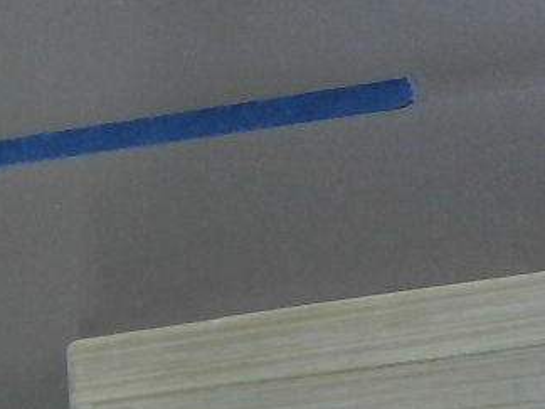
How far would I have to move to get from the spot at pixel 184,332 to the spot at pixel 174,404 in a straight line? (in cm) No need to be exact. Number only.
2
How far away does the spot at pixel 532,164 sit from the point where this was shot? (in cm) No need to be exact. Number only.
23
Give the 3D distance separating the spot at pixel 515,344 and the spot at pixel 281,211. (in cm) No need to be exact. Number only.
9
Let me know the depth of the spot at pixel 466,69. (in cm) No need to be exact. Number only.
24
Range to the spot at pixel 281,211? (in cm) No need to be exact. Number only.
26
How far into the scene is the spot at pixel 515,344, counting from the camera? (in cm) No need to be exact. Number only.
21
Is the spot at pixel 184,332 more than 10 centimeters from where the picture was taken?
Yes.
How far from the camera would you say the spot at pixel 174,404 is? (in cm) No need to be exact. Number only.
24
